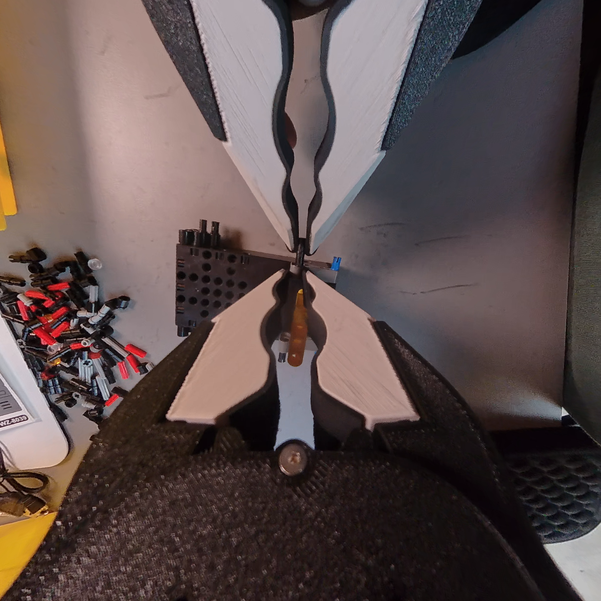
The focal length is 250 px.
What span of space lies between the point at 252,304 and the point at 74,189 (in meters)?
0.168

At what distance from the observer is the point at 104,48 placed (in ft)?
0.489

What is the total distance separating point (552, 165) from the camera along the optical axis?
165 mm

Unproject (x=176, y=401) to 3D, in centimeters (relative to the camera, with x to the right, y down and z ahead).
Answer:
(-3.3, 2.7, 6.8)

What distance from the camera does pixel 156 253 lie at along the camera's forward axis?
0.185 metres

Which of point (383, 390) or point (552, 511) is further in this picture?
point (552, 511)

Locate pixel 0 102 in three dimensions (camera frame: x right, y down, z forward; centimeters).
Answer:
(-18.7, -12.3, 15.7)

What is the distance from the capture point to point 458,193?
0.562 ft

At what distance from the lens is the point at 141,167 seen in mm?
168

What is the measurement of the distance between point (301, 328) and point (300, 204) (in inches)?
3.95

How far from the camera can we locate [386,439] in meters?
0.060

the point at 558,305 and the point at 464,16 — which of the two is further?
the point at 558,305

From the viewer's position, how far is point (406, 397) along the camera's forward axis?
69 mm

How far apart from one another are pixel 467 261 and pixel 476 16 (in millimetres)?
134

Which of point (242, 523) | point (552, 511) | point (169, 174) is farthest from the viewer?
point (552, 511)

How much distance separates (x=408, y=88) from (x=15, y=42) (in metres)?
0.230

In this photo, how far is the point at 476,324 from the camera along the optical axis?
199mm
